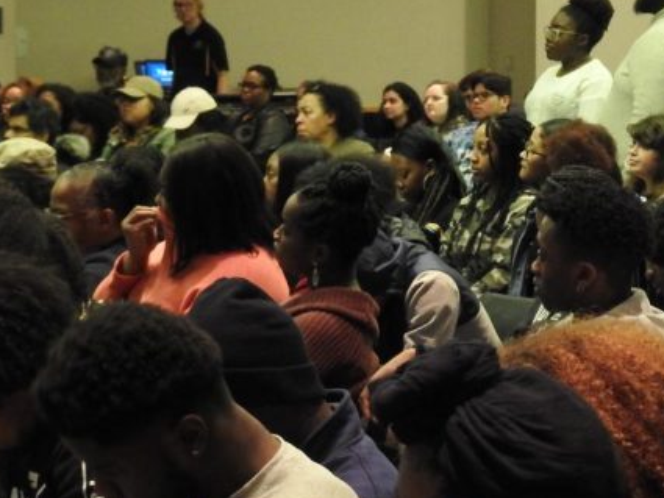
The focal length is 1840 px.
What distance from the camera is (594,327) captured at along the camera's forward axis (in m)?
2.04

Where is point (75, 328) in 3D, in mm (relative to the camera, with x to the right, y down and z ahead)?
(-322, 101, 2349)

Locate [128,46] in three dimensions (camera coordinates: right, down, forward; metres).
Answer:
(-1.56, -1.56, 14.40)

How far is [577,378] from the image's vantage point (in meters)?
1.90

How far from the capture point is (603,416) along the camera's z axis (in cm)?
187

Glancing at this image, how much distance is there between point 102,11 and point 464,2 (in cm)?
291

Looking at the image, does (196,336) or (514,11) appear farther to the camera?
(514,11)

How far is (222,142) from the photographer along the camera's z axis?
4.49m

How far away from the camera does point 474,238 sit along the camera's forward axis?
6.83 m

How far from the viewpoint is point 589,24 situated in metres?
7.90

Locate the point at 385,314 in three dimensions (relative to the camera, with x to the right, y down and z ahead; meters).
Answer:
(0.14, 0.17, 4.85)

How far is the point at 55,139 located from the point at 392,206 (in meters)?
4.77

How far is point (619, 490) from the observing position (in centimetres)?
158

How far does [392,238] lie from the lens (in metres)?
5.00

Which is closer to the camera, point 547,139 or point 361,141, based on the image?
point 547,139

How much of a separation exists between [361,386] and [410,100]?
24.9ft

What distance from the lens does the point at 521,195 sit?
673 cm

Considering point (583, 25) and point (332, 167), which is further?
point (583, 25)

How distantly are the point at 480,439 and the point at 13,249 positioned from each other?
236cm

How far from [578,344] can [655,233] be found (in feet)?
7.13

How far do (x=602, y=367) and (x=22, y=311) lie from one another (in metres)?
1.22

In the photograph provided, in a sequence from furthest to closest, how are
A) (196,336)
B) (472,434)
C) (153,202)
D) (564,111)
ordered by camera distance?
(564,111) → (153,202) → (196,336) → (472,434)

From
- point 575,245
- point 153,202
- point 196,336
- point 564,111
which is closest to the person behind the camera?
point 196,336
